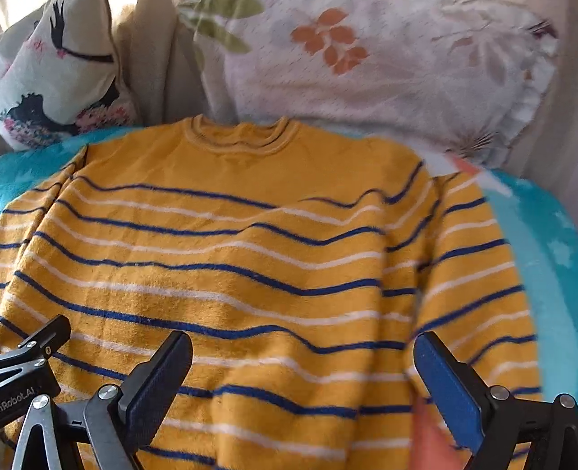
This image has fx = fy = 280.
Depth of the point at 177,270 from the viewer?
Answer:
approx. 16.6 cm
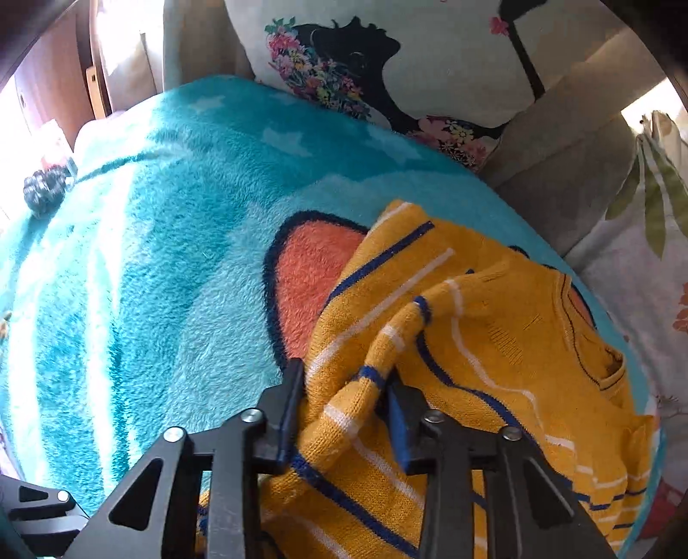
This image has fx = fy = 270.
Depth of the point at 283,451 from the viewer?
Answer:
approx. 6.7 cm
